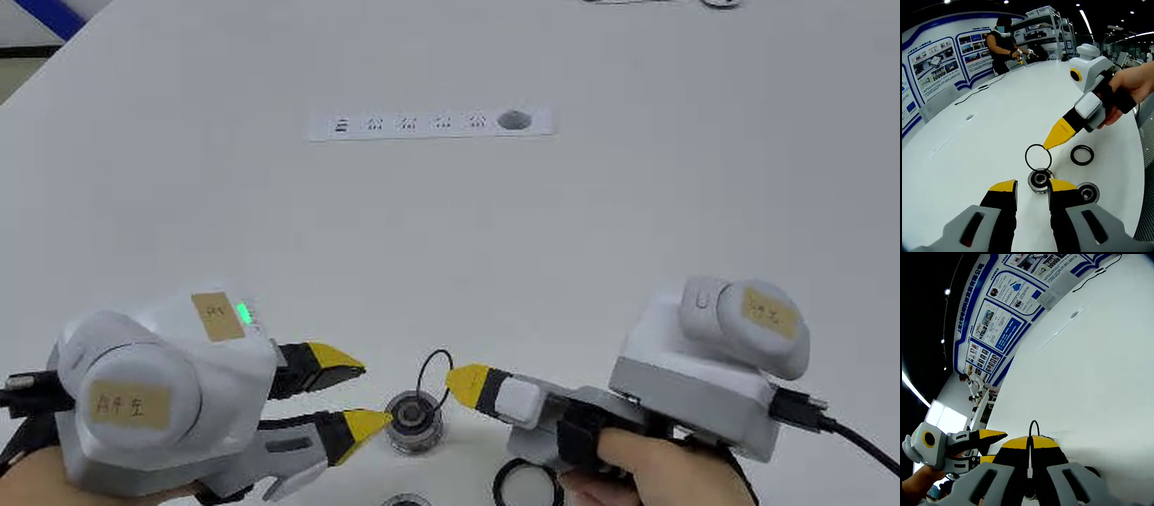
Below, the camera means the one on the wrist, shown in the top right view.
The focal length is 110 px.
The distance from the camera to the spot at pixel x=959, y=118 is 48.2 centimeters.
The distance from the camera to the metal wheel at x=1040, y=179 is 15.7 centimeters.
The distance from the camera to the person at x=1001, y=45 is 112.3 centimeters.
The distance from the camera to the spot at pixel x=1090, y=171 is 16.2 centimeters.
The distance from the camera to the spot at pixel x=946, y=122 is 48.5 centimeters.
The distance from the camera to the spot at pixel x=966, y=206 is 14.8 centimeters.
